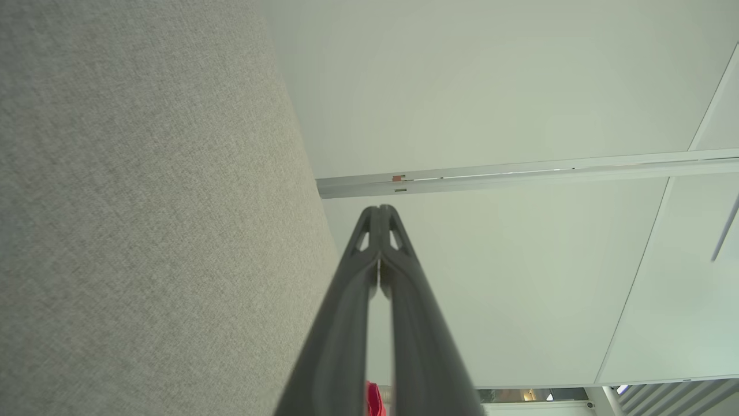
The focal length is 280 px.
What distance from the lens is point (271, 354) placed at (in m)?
0.271

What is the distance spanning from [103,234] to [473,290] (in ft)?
3.258

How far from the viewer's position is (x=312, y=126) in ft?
2.363

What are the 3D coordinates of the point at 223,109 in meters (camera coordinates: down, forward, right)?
(-0.074, 0.226, -0.119)

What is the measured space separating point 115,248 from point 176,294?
5.0 centimetres

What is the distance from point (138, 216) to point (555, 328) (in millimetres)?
1228

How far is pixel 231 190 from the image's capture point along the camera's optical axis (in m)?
0.229

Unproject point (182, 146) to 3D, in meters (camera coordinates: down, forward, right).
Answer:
(-0.035, 0.182, -0.124)

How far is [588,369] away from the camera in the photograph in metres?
1.062

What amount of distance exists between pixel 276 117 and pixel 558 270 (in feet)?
3.045

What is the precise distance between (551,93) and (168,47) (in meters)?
0.705

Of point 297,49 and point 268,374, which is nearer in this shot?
point 268,374

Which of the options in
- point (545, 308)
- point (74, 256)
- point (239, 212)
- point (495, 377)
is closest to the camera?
point (74, 256)

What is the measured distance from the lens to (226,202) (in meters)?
0.222

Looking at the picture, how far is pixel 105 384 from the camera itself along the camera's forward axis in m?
0.129

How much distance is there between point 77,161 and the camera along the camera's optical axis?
0.403 ft

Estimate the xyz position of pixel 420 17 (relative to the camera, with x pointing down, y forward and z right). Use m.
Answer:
(-0.374, 0.567, 0.103)

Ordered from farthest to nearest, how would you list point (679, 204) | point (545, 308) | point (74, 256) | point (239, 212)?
point (545, 308), point (679, 204), point (239, 212), point (74, 256)

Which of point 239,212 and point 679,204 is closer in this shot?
point 239,212

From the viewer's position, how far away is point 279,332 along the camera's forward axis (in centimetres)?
29.0

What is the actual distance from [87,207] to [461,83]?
0.661 metres

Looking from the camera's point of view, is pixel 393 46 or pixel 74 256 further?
pixel 393 46

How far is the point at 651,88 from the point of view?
0.579m
